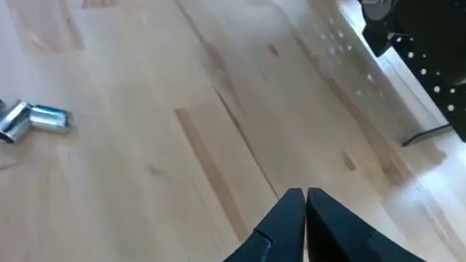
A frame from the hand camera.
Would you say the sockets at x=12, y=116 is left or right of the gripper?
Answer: left
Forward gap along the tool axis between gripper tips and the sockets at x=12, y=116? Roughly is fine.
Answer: ~11 centimeters
